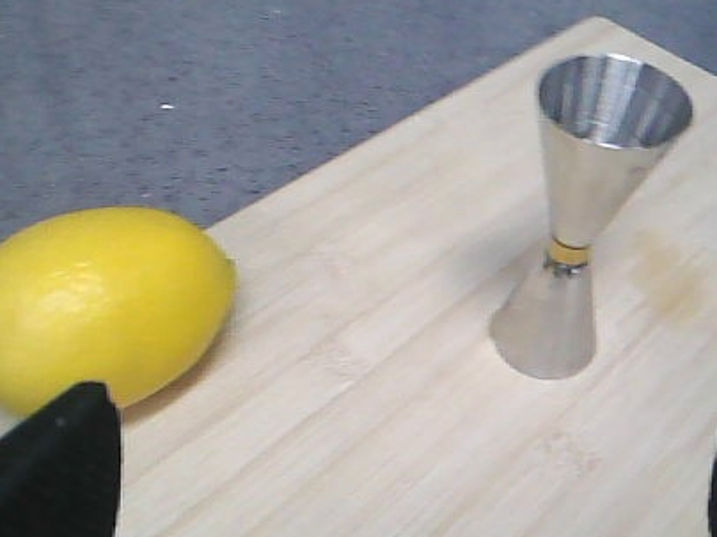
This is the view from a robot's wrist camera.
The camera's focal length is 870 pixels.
<question>what correction lines the end effector up with the jigger @ (611,112)? horizontal and vertical
(in millimeters)</question>
<answer>61 right, 3 up</answer>
<question>Fingertips to the lemon @ (110,295), what's the distance? (in millimeters) Just the number.</question>
<answer>171</answer>
<question>fingertips to the jigger @ (611,112), forward component along the tool axis only? (in millimeters) Just the number.</question>
<answer>167</answer>
